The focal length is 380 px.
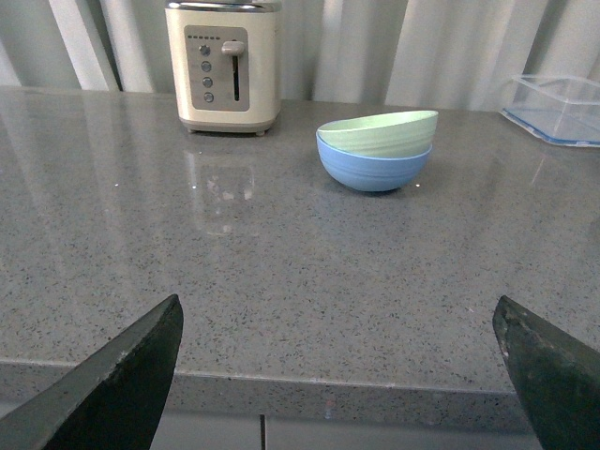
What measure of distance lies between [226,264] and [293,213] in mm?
106

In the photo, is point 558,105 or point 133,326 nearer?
point 133,326

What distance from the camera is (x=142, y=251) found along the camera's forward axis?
327 mm

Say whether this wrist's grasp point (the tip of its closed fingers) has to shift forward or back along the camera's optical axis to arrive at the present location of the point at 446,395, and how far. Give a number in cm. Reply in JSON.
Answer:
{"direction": "forward", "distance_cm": 12.3}

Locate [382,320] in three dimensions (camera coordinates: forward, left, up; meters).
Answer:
(0.268, -0.059, -0.064)

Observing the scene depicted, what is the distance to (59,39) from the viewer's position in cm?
77.1

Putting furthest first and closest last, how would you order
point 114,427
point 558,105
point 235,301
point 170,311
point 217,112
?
point 558,105 > point 217,112 > point 235,301 > point 170,311 > point 114,427

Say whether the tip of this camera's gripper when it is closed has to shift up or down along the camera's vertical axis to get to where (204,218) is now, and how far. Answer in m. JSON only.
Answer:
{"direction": "up", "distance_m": 0.033}

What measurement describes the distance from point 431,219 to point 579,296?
14.3cm

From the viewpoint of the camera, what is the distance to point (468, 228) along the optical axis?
1.254 ft

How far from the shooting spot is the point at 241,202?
1.350 feet

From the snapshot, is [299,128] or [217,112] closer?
[217,112]

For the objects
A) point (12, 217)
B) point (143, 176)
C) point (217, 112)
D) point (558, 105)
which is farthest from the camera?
point (558, 105)

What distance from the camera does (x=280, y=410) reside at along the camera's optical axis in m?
0.24

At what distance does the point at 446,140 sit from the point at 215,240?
463mm

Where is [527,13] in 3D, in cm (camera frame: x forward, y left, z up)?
(68.2, -41.9, 40.0)

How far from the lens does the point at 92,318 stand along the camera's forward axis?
0.26m

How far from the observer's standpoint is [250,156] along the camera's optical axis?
0.53 m

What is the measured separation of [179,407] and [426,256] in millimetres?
233

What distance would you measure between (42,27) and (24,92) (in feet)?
0.46

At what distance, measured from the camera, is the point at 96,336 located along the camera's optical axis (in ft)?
0.81

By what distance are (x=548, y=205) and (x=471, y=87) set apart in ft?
1.46

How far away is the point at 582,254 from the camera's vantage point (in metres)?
0.35

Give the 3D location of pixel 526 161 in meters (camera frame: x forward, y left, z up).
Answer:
(0.558, -0.341, 0.104)

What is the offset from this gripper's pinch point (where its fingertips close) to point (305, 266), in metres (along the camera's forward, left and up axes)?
(0.215, 0.004, -0.009)

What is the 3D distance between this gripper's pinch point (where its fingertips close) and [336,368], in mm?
146

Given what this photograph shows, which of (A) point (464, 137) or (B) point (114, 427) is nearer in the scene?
(B) point (114, 427)
